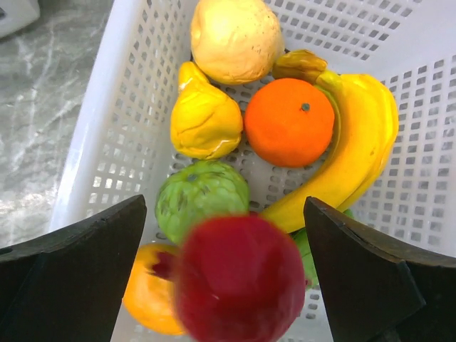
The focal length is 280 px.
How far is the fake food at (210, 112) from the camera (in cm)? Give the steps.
True size ≈ 5.6 cm
Endpoints: (174, 106), (242, 119)
Apparent size = √((242 − 174)² + (119 − 106)²) = 69 px
Distance from the camera = focal length × true size / apparent size = 280 × 5.6 / 69 = 22.7 cm
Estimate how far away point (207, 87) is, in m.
0.23
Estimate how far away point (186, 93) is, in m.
0.22
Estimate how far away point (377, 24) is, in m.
0.25
